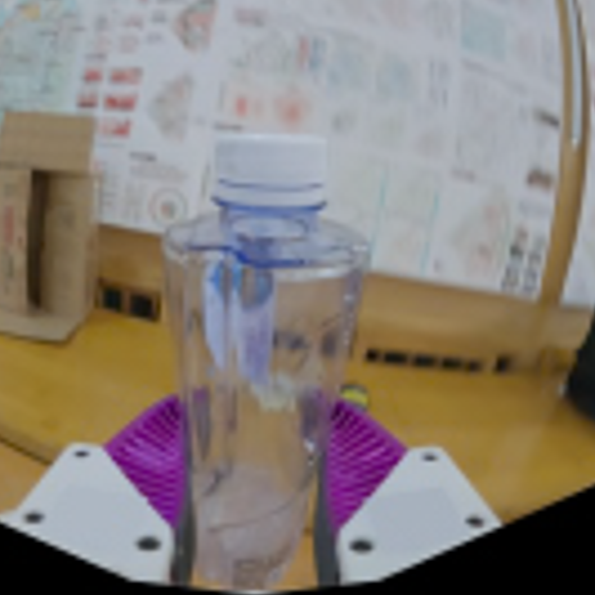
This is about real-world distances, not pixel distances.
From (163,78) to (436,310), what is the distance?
794 mm

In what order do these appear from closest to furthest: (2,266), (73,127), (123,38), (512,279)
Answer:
(73,127)
(2,266)
(123,38)
(512,279)

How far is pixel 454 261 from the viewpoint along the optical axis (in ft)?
2.685

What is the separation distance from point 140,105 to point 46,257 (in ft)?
1.251

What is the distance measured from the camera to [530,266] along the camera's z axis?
829mm

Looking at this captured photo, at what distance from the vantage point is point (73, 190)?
2.026 feet

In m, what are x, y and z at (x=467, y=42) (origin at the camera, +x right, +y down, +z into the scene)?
(0.405, -0.547, 0.680)

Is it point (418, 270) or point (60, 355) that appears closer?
point (60, 355)

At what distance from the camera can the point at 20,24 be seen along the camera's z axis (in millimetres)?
634

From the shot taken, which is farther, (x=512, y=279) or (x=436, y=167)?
(x=512, y=279)

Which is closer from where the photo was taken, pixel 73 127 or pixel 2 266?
pixel 73 127

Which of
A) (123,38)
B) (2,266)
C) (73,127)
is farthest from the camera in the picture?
(123,38)

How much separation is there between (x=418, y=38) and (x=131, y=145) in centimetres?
67.3

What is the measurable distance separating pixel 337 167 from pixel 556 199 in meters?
0.569

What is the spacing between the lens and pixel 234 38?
681mm

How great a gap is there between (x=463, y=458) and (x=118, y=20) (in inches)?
43.67

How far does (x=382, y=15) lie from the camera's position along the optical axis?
66.6cm

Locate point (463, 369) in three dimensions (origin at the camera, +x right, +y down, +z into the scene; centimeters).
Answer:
(40.9, 18.6, 89.7)

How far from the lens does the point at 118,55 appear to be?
0.683m

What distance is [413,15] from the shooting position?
2.178 feet

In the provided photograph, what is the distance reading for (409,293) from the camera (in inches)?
33.30

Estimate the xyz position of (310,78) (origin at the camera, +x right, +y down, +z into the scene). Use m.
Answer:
(0.037, -0.443, 0.711)

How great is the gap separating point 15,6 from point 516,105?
1330mm
